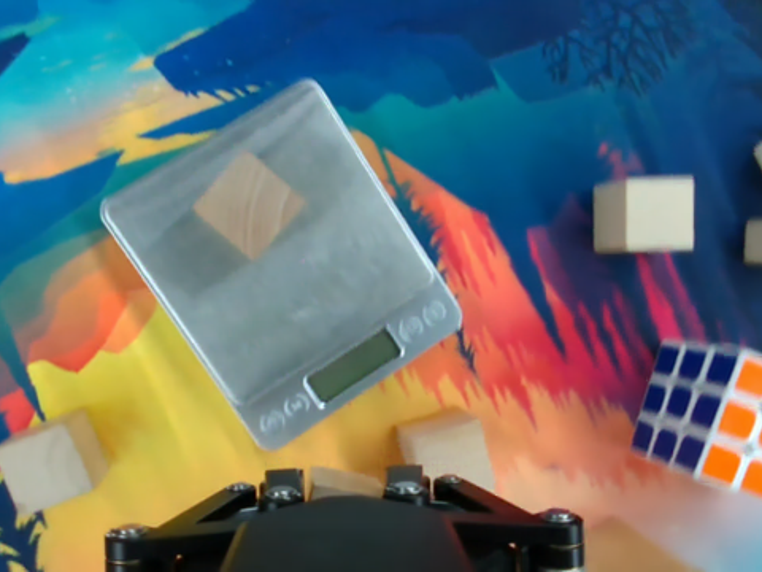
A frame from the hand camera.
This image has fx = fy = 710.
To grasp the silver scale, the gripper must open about 104 mm.
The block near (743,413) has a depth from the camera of 287 mm.
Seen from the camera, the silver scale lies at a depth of 266 mm.
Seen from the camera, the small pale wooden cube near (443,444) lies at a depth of 299 mm.
